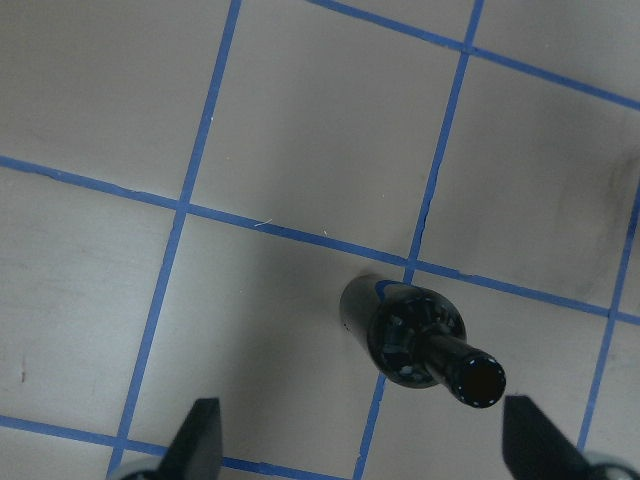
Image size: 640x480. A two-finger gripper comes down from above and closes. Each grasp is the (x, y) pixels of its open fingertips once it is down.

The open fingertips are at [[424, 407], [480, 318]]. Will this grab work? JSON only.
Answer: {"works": true}

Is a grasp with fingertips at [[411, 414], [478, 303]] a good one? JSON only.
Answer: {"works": true}

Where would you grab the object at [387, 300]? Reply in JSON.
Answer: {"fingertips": [[427, 399], [474, 324]]}

